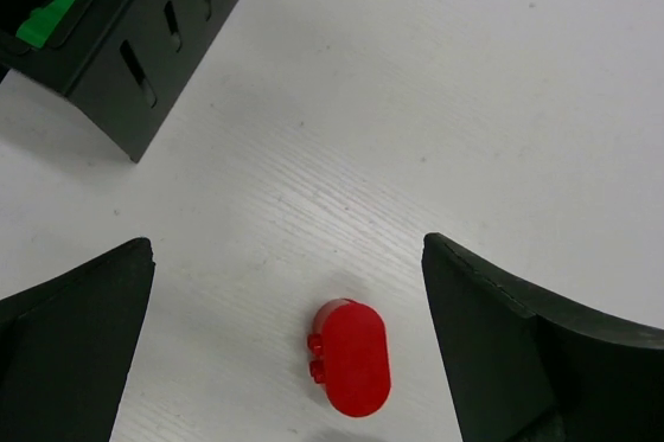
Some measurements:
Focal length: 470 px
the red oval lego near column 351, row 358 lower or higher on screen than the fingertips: lower
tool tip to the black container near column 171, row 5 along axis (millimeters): 125
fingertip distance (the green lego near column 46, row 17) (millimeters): 193
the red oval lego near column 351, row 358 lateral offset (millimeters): 32 to the right
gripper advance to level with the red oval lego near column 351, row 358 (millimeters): 14
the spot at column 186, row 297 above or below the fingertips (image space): below
